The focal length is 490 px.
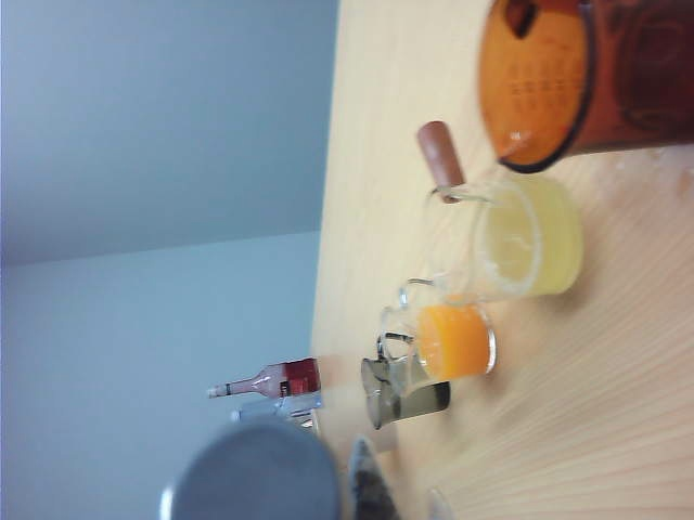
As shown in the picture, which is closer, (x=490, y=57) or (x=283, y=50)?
(x=490, y=57)

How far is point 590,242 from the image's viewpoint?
219 mm

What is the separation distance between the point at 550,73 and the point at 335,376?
916 mm

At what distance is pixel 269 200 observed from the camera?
100.71 inches

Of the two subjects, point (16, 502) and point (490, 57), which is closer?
point (490, 57)

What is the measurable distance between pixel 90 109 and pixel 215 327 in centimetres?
114.5

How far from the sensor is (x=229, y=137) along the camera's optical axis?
6.869ft

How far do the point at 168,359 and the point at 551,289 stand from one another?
7.834 feet

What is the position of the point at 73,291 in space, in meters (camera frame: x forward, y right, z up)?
(2.504, -1.414, -0.169)

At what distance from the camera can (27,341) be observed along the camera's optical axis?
2329 mm

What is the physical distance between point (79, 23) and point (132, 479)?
1725mm

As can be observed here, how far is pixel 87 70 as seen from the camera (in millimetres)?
1705

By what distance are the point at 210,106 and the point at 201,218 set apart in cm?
74.8

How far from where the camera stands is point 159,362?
7.705 feet

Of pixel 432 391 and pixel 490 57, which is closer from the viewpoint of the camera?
pixel 490 57

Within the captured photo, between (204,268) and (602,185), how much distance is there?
8.671ft

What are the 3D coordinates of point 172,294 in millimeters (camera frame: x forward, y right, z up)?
(2567, -936, -185)

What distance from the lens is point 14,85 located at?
5.538ft

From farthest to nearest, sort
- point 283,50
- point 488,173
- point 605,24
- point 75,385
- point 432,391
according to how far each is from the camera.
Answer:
point 75,385 → point 283,50 → point 432,391 → point 488,173 → point 605,24

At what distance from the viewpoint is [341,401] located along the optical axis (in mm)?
986

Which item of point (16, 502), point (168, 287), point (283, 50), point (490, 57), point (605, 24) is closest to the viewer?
point (605, 24)

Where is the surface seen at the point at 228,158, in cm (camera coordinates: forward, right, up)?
(221.4, -56.0, 44.8)

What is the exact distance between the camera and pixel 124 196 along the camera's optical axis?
227.9 centimetres
